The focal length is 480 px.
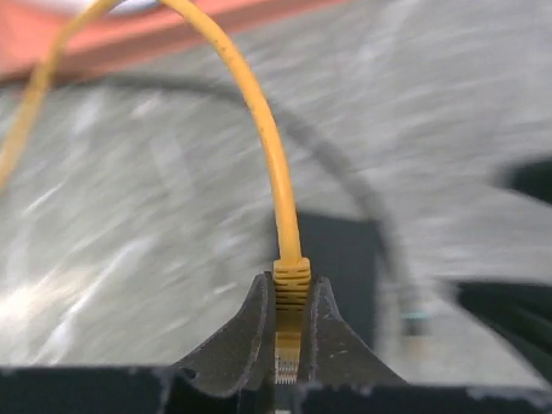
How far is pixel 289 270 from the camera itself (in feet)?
0.45

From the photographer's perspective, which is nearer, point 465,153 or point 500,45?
point 465,153

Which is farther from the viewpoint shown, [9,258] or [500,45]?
[500,45]

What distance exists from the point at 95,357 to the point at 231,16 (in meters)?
0.30

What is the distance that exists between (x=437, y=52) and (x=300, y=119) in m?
0.18

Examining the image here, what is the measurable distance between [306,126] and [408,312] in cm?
19.6

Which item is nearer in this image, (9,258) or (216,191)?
(9,258)

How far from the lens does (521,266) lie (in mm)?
472

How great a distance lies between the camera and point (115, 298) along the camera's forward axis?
365 millimetres

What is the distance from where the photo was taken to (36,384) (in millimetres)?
35

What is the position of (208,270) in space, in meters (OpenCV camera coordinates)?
(-0.054, 0.052, 0.387)

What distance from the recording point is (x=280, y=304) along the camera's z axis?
114 millimetres

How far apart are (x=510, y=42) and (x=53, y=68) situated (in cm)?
47.3

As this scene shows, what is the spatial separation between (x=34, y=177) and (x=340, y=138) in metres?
0.26

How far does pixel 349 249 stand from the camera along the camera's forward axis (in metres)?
0.40

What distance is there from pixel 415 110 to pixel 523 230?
0.566 ft

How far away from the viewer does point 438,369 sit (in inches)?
16.61

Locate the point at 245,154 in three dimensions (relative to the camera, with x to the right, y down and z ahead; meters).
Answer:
(-0.026, -0.045, 0.417)

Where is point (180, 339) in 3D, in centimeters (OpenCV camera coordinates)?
(-7.3, 10.3, 37.0)

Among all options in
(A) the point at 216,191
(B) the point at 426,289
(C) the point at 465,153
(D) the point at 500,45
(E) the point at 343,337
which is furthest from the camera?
(D) the point at 500,45

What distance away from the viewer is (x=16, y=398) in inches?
1.34

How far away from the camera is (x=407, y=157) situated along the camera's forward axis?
46.1cm

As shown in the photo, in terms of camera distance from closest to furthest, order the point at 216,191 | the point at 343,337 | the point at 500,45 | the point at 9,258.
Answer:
the point at 343,337 → the point at 9,258 → the point at 216,191 → the point at 500,45
